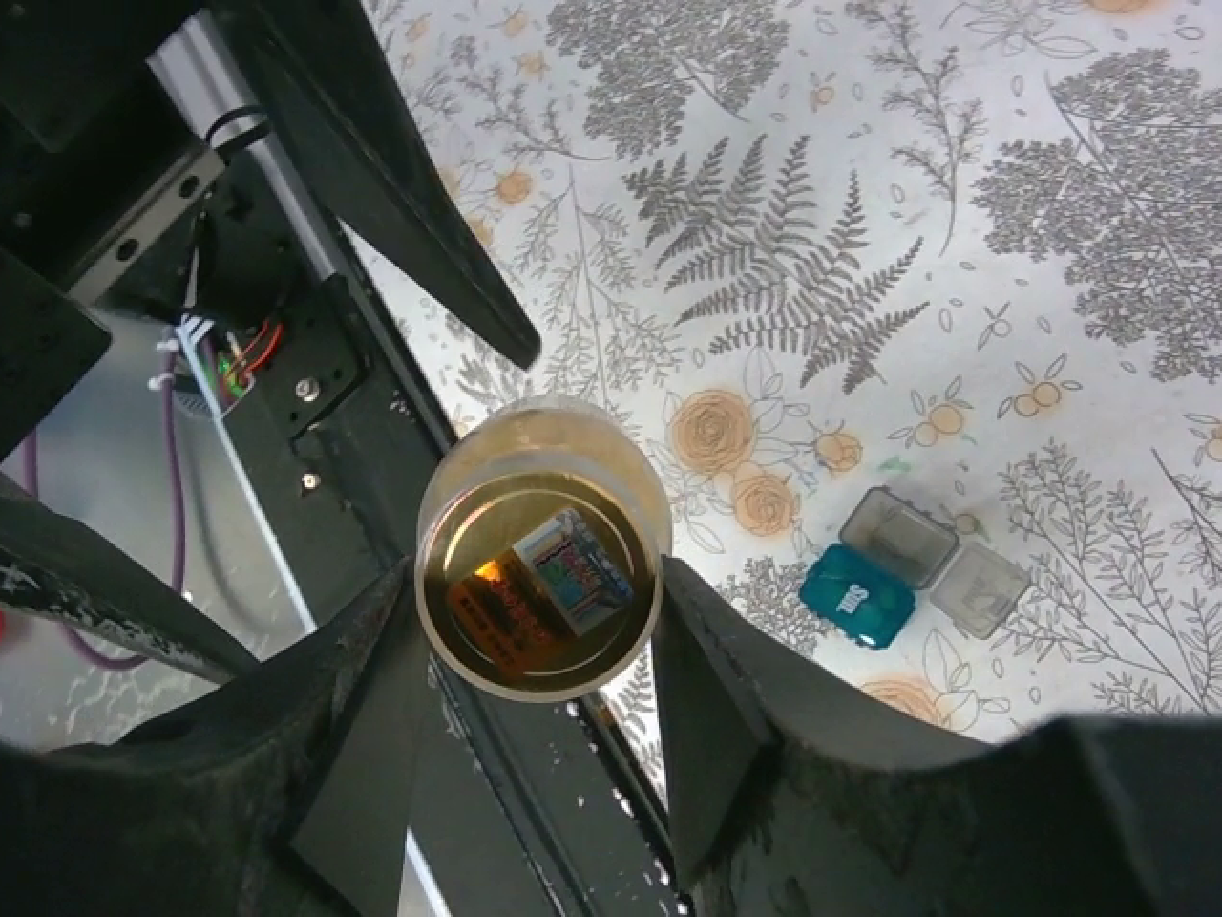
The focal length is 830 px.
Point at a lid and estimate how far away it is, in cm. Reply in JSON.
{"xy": [978, 593], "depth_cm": 31.8}
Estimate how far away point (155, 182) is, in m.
0.177
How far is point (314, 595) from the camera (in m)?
0.480
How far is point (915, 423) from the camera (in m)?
0.342
